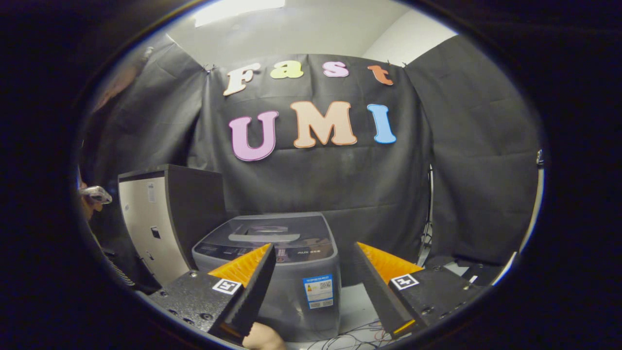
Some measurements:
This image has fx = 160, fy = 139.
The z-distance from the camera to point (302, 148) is 70 centimeters.
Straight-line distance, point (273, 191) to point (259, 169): 14 centimeters.
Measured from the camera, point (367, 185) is 72 centimeters away.
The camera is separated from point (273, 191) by 70 centimeters.
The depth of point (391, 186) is 72 centimeters.
